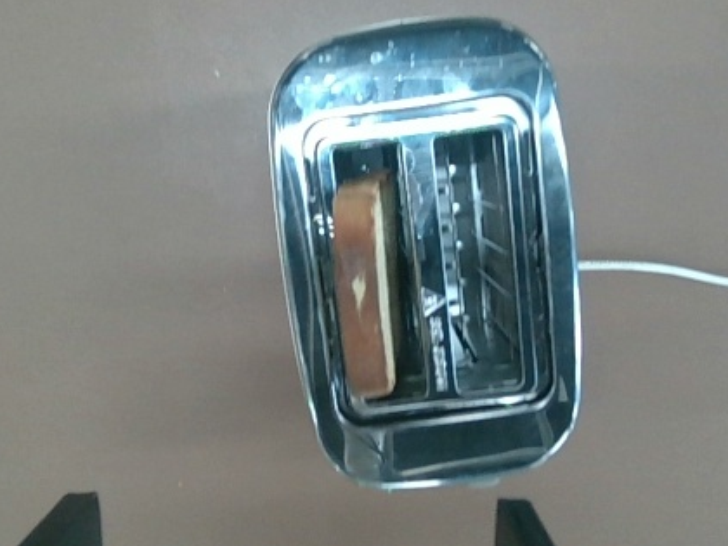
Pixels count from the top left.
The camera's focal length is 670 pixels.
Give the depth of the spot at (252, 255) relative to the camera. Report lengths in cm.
~53.4 centimetres
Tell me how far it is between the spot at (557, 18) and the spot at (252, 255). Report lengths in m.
~0.297 metres
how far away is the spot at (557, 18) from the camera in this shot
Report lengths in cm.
~50.8 centimetres
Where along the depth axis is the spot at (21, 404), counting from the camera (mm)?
~552 millimetres
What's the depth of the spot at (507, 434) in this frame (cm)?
~36.7 centimetres
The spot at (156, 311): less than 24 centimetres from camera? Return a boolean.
false
